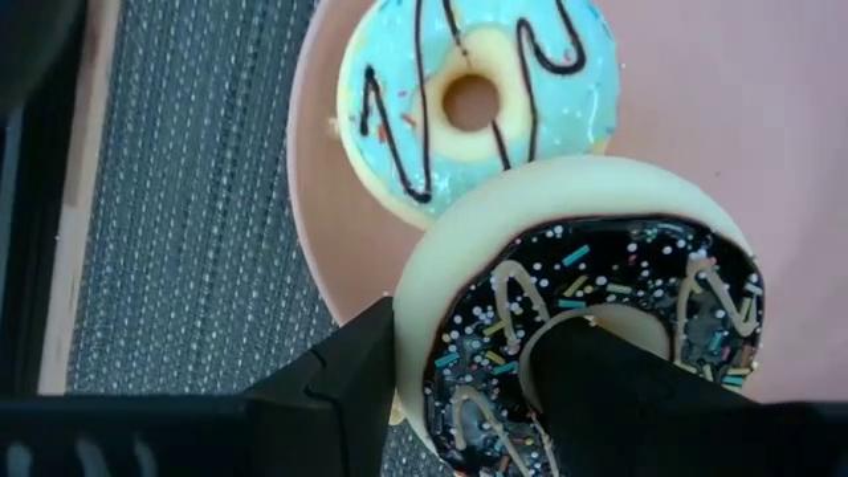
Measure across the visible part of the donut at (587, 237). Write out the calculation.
True span ≈ 7.8 cm
Opposite edges: (397, 387), (737, 227)
Span in the image = √((737 − 397)² + (387 − 227)²) = 376 px
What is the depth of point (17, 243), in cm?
18.6
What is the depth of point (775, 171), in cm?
12.9
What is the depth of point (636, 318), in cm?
8.6
